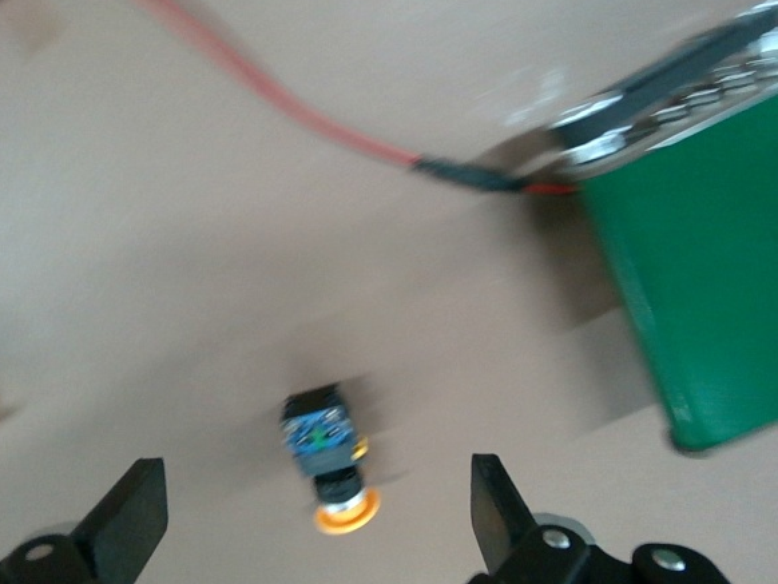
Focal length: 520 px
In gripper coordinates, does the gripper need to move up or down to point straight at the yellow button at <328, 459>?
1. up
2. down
2. down
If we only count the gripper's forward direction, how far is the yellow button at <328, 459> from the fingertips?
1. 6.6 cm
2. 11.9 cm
2. 11.9 cm
